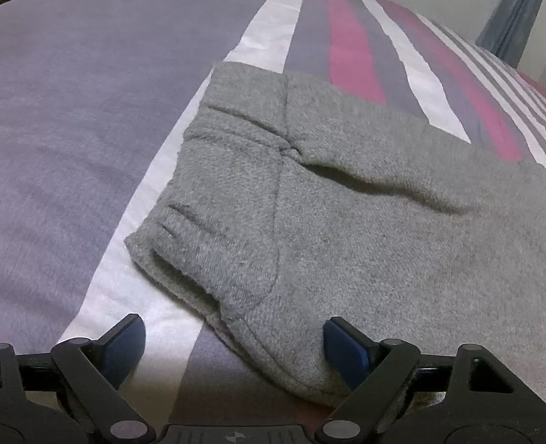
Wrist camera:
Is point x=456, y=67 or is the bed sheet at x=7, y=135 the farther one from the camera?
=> Point x=456, y=67
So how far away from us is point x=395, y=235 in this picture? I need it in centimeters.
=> 17.7 cm
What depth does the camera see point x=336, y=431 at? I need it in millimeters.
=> 61 mm
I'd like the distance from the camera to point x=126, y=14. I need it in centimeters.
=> 33.1 cm
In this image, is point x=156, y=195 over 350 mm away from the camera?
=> No
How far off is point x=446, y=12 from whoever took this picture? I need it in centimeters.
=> 159.8 cm
